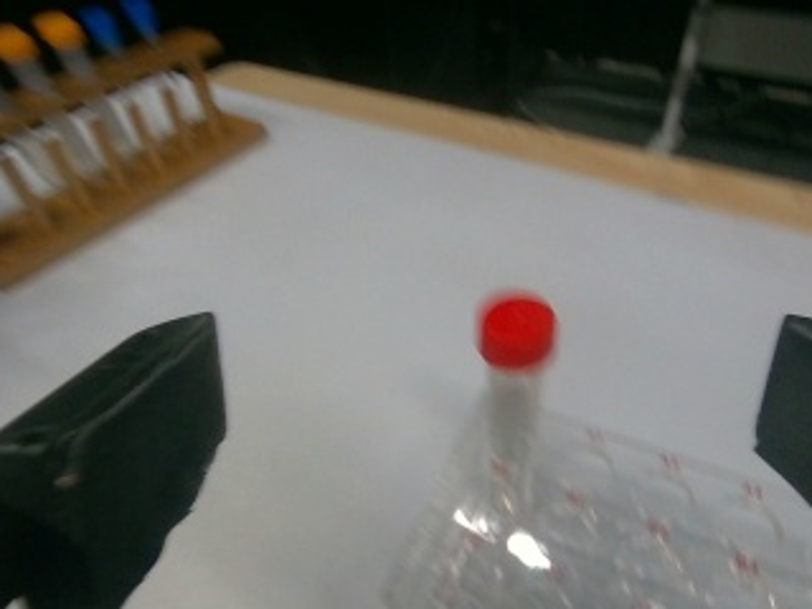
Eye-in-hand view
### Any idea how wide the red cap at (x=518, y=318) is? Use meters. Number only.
0.019

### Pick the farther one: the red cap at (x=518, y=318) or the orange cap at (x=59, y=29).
orange cap

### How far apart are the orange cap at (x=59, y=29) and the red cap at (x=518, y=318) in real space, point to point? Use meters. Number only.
0.390

